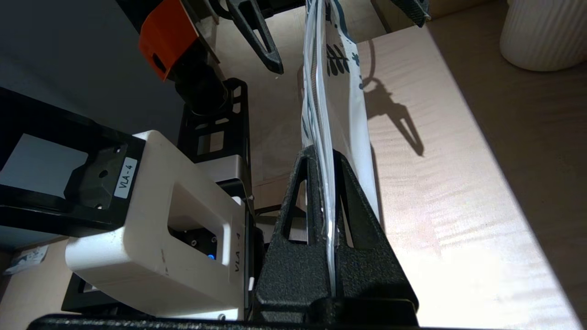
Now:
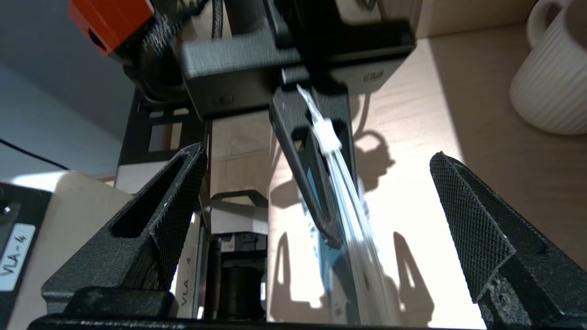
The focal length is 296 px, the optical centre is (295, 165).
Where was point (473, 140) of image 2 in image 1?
[473, 89]
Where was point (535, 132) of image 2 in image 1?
[528, 74]
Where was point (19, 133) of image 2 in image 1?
hidden
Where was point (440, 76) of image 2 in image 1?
[439, 47]
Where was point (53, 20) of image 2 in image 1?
[115, 71]
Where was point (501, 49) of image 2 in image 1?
[489, 19]
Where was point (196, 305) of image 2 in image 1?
[247, 275]
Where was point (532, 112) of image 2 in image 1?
[520, 57]
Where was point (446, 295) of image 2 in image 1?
[465, 208]
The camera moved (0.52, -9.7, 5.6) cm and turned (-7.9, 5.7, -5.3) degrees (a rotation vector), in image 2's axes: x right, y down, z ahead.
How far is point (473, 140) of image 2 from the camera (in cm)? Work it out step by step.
Same point in image 1: (473, 89)
Lens distortion: small
Corrected for the turn = (473, 89) rotated by (7.9, -5.7, 5.3) degrees = (449, 65)
Shift in y = 65 − 140 = -75 px
Pixels from centre = 65 − 165 = -100 px
Depth = (focal length × move down − pixels from centre × move ahead) ÷ shift = (296 × (-9.7) − (-100) × 5.6) ÷ (-75) = (-2871.2 − (-560)) ÷ (-75) = -2311.2 ÷ (-75) = 30.8 cm
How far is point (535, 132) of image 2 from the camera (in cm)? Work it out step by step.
Same point in image 1: (528, 74)
Lens distortion: small
Corrected for the turn = (528, 74) rotated by (7.9, -5.7, 5.3) degrees = (502, 56)
Shift in y = 56 − 132 = -76 px
Pixels from centre = 56 − 165 = -109 px
Depth = (focal length × move down − pixels from centre × move ahead) ÷ shift = (296 × (-9.7) − (-109) × 5.6) ÷ (-76) = (-2871.2 − (-610.4)) ÷ (-76) = -2260.8 ÷ (-76) = 29.7 cm
